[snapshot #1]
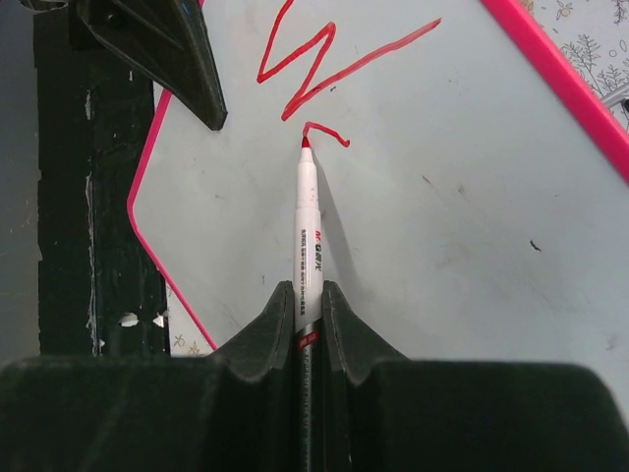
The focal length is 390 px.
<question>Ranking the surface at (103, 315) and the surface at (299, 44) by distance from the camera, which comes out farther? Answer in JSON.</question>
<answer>{"answer": "surface at (103, 315)"}</answer>
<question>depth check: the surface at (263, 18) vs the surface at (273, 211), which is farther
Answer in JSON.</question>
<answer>{"answer": "surface at (273, 211)"}</answer>
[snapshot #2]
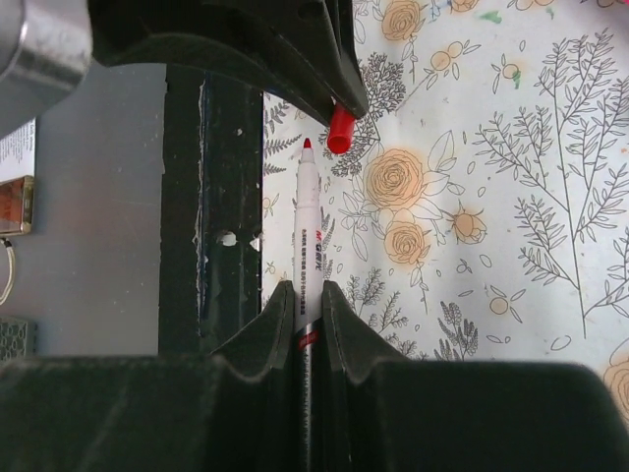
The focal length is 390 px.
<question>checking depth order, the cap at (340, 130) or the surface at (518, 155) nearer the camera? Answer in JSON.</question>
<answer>{"answer": "cap at (340, 130)"}</answer>
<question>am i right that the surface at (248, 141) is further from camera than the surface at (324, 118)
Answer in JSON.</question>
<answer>{"answer": true}</answer>
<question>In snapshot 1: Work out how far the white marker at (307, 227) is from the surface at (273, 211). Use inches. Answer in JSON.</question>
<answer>{"answer_in": 2.3}</answer>
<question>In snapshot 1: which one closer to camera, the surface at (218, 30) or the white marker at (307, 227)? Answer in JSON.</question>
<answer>{"answer": "white marker at (307, 227)"}</answer>
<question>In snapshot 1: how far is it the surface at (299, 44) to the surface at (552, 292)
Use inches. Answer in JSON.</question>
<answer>{"answer_in": 4.8}</answer>
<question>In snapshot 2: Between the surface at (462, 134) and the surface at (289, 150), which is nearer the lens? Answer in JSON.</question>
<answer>{"answer": "surface at (462, 134)"}</answer>
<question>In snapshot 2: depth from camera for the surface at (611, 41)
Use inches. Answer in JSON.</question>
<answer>{"answer_in": 7.6}</answer>
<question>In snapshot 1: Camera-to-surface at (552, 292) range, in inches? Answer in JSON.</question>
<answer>{"answer_in": 4.7}</answer>
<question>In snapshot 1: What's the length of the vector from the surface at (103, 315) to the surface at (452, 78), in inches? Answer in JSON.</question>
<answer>{"answer_in": 13.5}</answer>
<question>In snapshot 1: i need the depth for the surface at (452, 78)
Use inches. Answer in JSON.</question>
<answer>{"answer_in": 4.5}</answer>
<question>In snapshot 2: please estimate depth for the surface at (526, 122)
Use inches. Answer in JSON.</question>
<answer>{"answer_in": 8.3}</answer>
